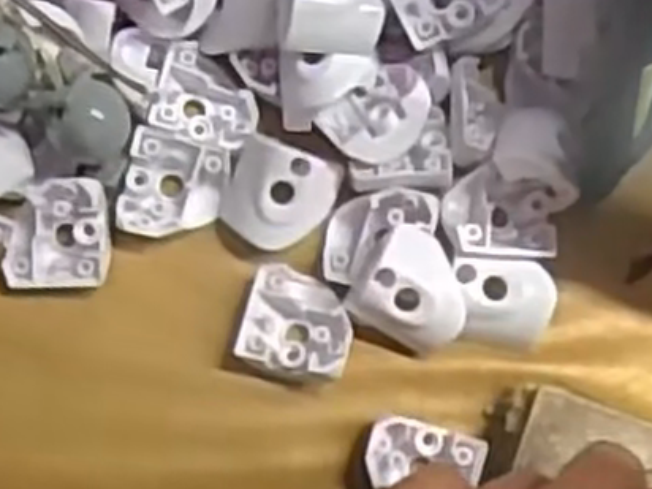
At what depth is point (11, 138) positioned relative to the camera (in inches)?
14.14

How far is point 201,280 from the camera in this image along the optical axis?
366mm

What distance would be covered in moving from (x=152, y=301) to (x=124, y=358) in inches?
0.77

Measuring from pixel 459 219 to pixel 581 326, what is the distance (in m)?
0.048

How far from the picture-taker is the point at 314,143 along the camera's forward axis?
0.368m

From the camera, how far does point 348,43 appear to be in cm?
35.9

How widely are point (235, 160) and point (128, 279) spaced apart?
48 millimetres

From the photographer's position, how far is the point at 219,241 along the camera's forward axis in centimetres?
37.1

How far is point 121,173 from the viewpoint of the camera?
365 millimetres

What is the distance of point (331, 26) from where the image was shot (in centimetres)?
35.5

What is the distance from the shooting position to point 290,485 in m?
0.352

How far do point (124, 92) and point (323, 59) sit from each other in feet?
0.202

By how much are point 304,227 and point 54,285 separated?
0.077 meters

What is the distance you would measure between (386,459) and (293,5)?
0.435ft

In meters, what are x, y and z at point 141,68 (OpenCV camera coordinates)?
(-0.057, -0.054, 0.369)

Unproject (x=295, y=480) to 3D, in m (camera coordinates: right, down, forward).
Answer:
(-0.009, 0.068, 0.353)

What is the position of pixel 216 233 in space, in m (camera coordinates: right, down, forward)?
(-0.034, -0.003, 0.372)

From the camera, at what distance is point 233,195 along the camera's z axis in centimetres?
36.8
